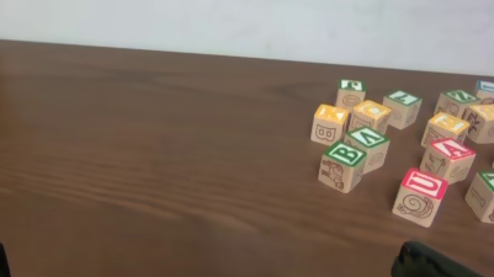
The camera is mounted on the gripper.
Question: If you ran np.fliplr on the photo, which side would the block near x=423, y=188 appear on, left or right?
A: left
B: right
Answer: A

Question: Coming at the block near x=423, y=188 from the side nearest the gripper: is that from the right or left in the image?
A: right
B: left
Answer: B

